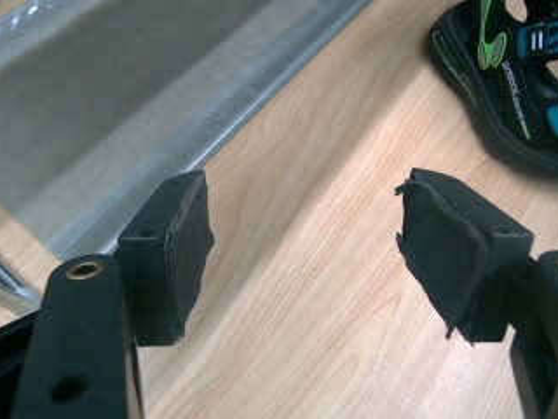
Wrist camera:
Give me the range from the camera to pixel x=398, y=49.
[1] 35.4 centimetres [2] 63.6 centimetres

1

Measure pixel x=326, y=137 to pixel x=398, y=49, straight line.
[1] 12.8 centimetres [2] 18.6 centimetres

1

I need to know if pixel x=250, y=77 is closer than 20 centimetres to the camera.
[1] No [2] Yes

1

